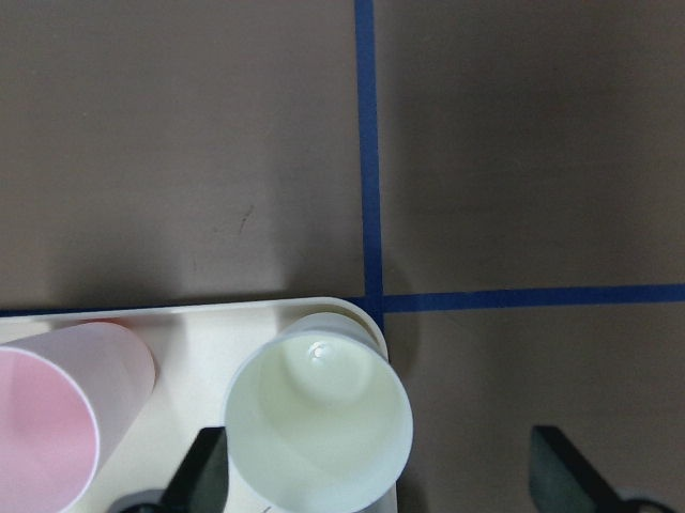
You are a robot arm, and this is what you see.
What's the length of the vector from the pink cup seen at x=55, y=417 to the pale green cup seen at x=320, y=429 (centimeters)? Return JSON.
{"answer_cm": 13.8}
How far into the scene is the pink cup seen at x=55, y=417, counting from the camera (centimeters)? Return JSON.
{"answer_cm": 25.8}
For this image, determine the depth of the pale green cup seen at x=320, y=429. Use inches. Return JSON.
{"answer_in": 10.5}
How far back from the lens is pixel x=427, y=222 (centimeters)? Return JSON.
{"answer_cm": 27.2}
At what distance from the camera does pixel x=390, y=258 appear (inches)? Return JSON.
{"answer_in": 10.8}
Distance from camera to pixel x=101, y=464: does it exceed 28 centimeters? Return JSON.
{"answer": false}
